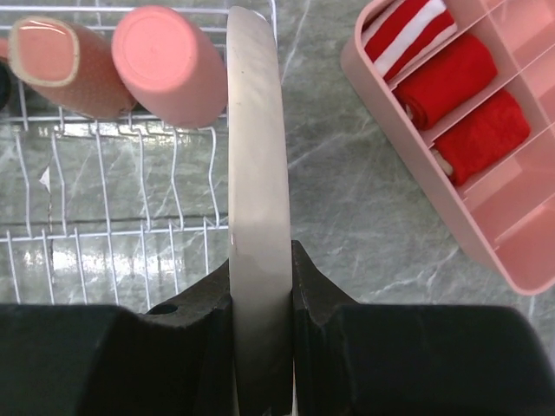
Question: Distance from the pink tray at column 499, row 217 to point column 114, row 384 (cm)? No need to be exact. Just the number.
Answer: 40

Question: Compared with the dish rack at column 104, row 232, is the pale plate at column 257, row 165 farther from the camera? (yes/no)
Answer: No

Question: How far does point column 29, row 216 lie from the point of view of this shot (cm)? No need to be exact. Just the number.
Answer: 34

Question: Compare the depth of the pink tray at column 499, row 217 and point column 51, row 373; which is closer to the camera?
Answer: point column 51, row 373

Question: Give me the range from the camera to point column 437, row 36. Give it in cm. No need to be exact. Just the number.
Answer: 30

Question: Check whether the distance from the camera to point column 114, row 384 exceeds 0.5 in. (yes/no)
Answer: Yes

